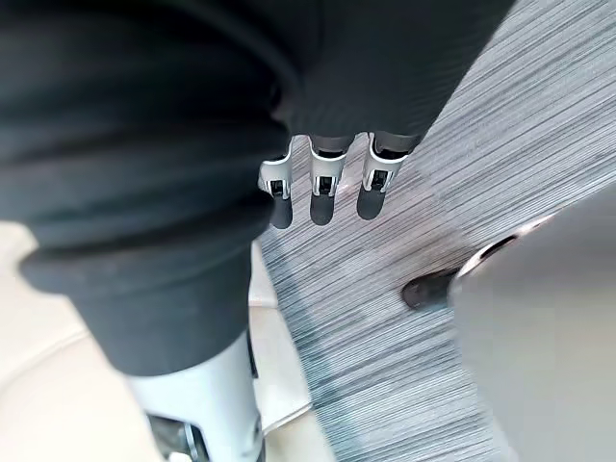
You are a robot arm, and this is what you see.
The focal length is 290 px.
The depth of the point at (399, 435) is 0.547 m.
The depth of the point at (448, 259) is 0.548 m.
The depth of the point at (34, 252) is 0.052 m.
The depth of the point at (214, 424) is 0.070 m.
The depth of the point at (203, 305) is 0.062 m.
